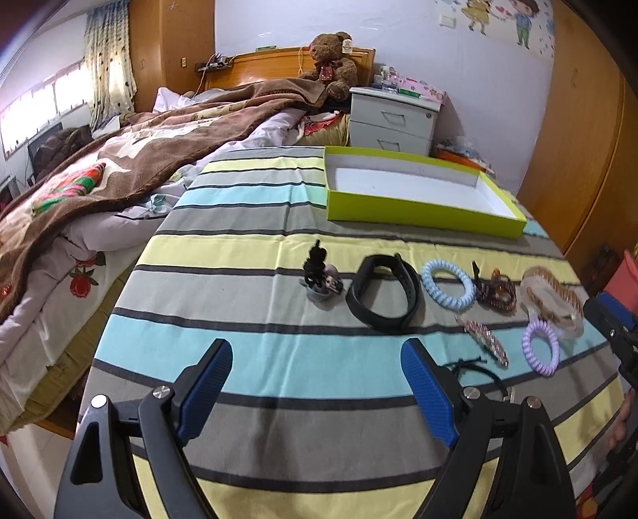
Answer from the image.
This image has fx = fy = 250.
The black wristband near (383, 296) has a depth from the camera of 0.188 metres.
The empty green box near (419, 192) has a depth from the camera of 0.307 metres.
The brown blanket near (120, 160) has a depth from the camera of 0.595 metres.
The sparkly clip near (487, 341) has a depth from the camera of 0.153 metres.
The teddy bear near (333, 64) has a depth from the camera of 0.908 metres.
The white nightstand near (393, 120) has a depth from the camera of 0.878 metres.
